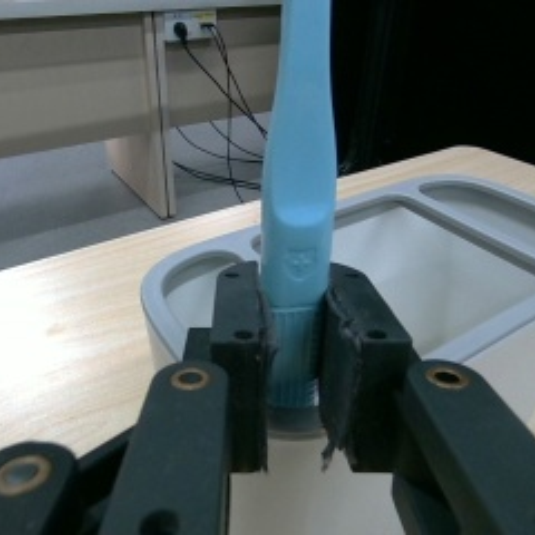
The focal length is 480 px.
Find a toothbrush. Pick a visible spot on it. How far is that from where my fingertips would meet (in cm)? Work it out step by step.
Where the fingertips would meet: at (293, 294), depth ~ 11.2 cm
Toothbrush: at (295, 201), depth ~ 8.4 cm
Forward = object depth - fingertip depth = 8.4 - 11.2 = -2.8 cm
Right of the fingertips ~ -0.2 cm
Down from the fingertips ~ -1.8 cm
Distance = sqrt(forward**2 + right**2 + down**2) = sqrt((-2.8)**2 + (-0.2)**2 + (-1.8)**2) = 3.3 cm
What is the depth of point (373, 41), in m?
1.223
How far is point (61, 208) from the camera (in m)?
1.834
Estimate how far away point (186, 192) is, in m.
1.926
